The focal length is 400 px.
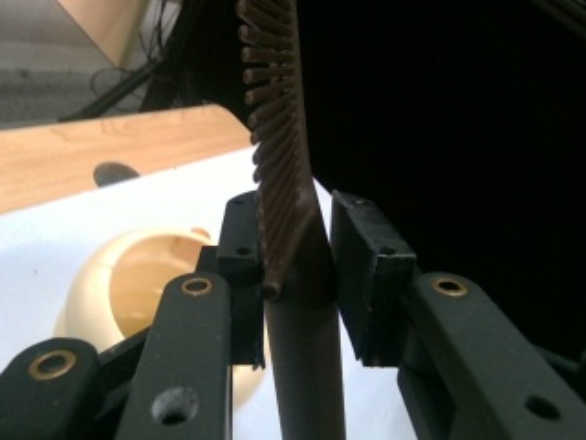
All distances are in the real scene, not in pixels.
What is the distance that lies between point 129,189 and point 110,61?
1.600 metres

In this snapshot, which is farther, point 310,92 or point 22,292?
point 310,92

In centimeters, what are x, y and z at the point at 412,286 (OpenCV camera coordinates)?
(2.2, 1.3, 7.7)

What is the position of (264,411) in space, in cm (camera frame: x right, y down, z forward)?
(-2.1, 13.7, 28.3)

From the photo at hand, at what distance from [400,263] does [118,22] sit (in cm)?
187.3

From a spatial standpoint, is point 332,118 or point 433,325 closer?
point 433,325

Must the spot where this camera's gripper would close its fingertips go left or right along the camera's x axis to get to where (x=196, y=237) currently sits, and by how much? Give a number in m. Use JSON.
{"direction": "left", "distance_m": 0.054}

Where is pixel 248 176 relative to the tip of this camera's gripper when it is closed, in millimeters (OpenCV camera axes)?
(-53, -53, 358)

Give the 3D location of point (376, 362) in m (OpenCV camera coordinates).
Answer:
(0.018, 0.031, 0.088)

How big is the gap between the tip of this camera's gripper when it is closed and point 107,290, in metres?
0.100

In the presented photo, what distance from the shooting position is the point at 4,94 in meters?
1.222

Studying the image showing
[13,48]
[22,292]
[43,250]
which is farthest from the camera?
[13,48]

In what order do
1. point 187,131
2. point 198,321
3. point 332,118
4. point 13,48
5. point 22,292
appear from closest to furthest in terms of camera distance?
point 198,321 < point 22,292 < point 187,131 < point 332,118 < point 13,48

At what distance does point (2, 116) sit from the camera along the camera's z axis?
1165 millimetres

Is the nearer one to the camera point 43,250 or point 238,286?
point 238,286

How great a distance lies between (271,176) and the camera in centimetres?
8.2

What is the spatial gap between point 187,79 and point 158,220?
1184 millimetres

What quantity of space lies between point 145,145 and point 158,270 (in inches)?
9.99

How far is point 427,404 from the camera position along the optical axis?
0.072m

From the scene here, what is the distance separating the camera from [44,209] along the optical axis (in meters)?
0.285

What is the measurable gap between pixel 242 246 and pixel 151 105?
58.50 inches

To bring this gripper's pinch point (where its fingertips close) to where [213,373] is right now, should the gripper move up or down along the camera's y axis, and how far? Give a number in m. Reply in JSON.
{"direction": "down", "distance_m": 0.019}

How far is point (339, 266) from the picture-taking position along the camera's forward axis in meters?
0.098

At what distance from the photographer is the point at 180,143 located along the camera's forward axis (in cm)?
47.4

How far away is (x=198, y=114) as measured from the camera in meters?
0.542

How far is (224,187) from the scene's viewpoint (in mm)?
430

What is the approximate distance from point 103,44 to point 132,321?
5.985 ft
